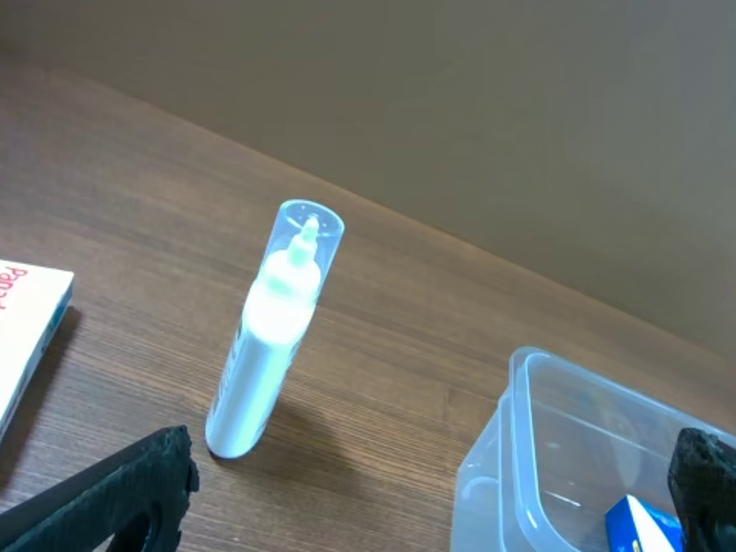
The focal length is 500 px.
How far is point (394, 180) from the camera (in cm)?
58.8
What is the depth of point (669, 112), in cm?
53.3
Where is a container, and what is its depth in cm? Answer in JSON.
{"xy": [572, 451], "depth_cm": 31.3}
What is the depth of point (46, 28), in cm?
52.0
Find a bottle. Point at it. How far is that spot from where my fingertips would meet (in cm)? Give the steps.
Where the fingertips would meet: at (430, 453), depth: about 9.5 cm
Bottle: at (308, 227), depth: about 22.2 cm
Ahead = object depth - fingertip depth = 22.2 - 9.5 = 12.7 cm
Right of the fingertips: about -5.5 cm
Down from the fingertips: about -5.6 cm
Total distance = sqrt(ahead^2 + right^2 + down^2) = sqrt(12.7^2 + (-5.5)^2 + (-5.6)^2) = 14.9 cm
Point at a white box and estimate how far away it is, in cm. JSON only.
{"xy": [6, 298], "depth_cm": 24.8}
